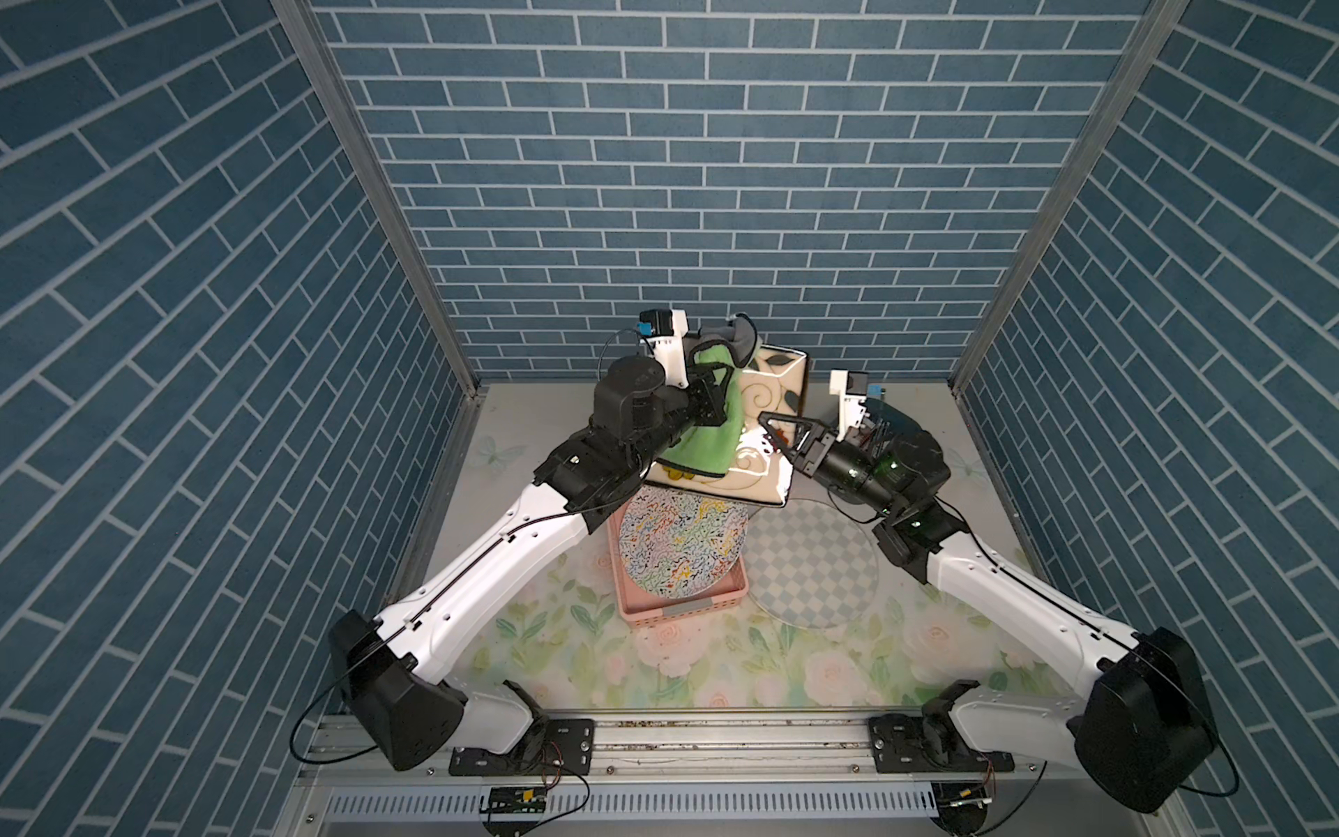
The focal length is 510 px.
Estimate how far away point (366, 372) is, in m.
0.881
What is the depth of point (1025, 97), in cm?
80.9
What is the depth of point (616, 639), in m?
0.855
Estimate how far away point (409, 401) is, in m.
1.017
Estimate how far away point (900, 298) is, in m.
1.086
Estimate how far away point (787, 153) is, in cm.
86.6
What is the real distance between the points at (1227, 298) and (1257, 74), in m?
0.258
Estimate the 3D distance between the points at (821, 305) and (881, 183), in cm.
26.8
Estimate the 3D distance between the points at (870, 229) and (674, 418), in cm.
64.6
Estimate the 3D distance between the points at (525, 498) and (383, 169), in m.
0.745
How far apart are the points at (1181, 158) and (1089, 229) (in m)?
0.169
